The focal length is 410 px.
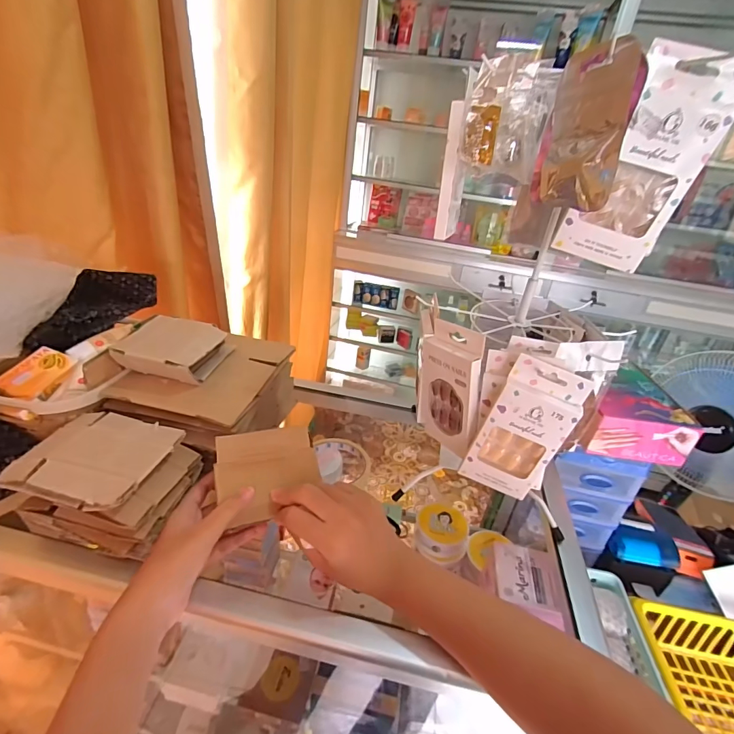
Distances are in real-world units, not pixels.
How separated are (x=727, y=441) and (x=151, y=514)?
4.367 feet

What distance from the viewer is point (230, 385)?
49.9 centimetres

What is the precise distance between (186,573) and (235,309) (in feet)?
3.335

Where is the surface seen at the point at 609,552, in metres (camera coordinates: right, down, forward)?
(0.401, 0.308, 0.674)

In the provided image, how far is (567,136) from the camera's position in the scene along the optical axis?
0.934ft

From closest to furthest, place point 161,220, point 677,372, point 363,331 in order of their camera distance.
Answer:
point 161,220 → point 677,372 → point 363,331

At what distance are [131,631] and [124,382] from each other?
27.5 cm

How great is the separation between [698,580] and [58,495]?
92.1 centimetres

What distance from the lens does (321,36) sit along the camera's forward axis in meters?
1.234

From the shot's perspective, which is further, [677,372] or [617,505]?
[677,372]

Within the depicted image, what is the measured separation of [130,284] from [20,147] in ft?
0.826

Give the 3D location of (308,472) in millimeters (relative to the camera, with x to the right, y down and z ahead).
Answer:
(-61, 111, 429)

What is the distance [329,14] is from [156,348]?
4.392 feet

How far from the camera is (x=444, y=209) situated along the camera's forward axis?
0.398m

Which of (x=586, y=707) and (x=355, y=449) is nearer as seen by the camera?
(x=586, y=707)

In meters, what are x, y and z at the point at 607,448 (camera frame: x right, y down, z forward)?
(0.337, 0.115, 0.571)

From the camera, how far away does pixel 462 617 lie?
1.131ft

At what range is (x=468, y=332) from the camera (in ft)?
1.299

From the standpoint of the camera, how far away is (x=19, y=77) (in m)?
0.584

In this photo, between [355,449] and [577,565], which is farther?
[355,449]

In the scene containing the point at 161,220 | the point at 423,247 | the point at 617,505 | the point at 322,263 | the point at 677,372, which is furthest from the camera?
the point at 423,247

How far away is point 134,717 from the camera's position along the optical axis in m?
0.296

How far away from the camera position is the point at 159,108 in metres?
0.709
